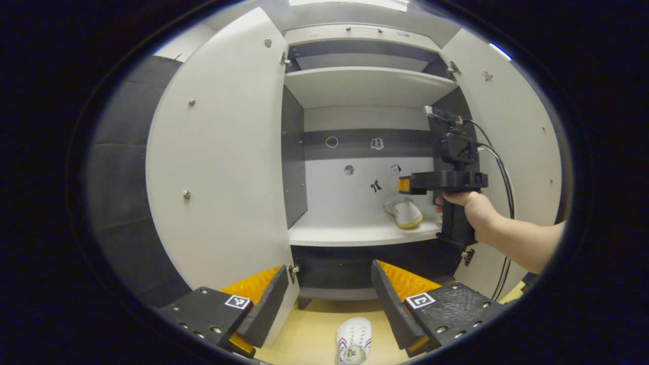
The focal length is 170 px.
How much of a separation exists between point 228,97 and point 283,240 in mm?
297

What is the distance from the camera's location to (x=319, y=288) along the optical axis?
37.4cm

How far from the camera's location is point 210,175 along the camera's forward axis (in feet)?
0.43

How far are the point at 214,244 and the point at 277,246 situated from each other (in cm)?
15.9

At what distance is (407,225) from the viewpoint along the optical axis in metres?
0.33

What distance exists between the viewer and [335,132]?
0.52m

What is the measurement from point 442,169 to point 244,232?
0.57 m

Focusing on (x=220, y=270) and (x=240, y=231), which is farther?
(x=240, y=231)

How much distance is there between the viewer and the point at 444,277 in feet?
0.99

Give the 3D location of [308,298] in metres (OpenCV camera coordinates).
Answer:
(-0.047, 0.358, 0.342)

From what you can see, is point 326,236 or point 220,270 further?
point 326,236

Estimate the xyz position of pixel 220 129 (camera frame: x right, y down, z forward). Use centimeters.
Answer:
(-11.5, -6.9, 14.1)

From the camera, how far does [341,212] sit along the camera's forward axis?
54.8 centimetres

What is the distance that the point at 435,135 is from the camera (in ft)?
1.49

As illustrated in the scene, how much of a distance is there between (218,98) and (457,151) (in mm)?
322

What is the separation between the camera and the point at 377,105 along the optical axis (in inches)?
19.33

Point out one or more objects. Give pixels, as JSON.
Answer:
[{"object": "white shoe", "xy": [404, 211]}]

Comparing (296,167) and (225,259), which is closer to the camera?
(225,259)
